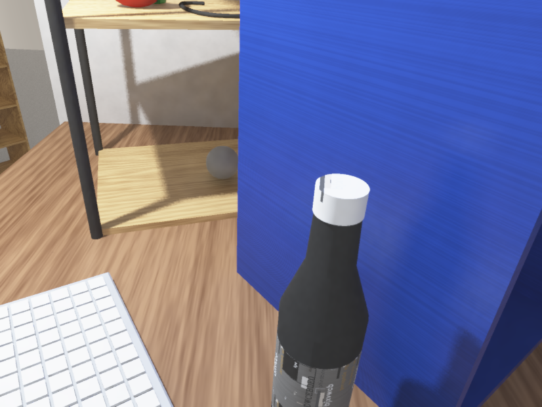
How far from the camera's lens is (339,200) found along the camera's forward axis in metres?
0.222

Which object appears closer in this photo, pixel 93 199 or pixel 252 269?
pixel 252 269

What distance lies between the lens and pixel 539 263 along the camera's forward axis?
470 mm

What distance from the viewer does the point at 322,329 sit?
0.829ft

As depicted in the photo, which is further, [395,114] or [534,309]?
[534,309]

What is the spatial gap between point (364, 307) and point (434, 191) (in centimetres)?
8.7

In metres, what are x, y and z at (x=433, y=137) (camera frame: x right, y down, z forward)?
(0.100, -0.041, 0.257)

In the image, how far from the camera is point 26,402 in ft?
1.116

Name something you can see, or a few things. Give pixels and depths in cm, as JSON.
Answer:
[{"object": "bottle", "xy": [324, 304], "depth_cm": 25.0}, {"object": "ball", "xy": [222, 162], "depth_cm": 68.4}]

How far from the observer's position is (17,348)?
38.6cm

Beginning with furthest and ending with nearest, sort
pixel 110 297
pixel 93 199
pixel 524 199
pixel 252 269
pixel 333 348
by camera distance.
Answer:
pixel 93 199
pixel 252 269
pixel 110 297
pixel 333 348
pixel 524 199

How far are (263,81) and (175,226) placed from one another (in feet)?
0.986

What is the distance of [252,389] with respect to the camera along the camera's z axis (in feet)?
1.248

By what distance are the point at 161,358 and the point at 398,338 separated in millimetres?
225

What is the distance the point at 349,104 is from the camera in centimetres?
30.2

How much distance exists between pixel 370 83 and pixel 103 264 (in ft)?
1.310

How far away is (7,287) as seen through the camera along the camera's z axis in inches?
18.80

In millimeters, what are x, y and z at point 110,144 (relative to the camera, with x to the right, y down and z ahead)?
(-328, -120, 852)
